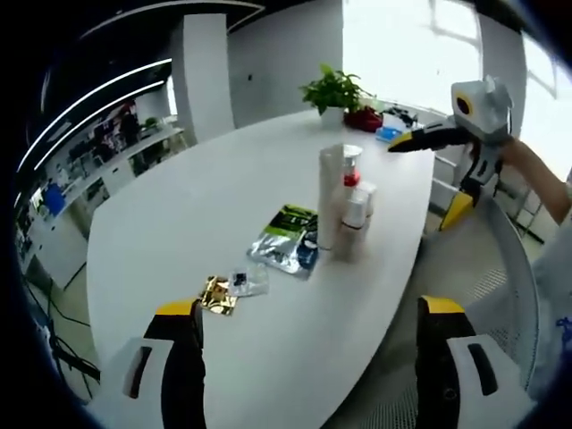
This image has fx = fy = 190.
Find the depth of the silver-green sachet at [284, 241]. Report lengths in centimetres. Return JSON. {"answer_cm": 33.7}
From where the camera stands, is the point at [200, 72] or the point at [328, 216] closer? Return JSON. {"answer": "point at [328, 216]"}
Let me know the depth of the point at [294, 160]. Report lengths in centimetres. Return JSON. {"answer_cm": 61.7}
